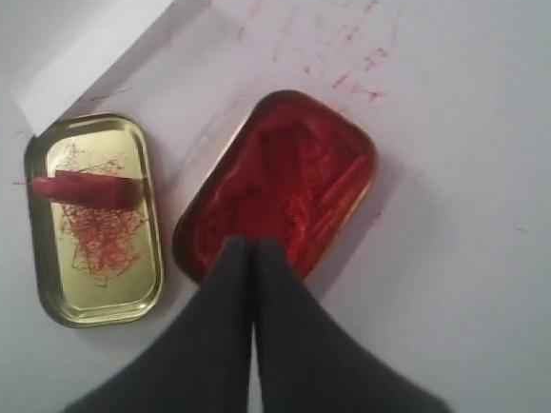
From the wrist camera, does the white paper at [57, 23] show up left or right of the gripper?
Left.
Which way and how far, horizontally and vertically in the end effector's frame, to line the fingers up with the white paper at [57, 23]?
Left by 0.132 metres and up by 0.049 metres.
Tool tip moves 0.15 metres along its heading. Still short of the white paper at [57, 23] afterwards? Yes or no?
Yes.
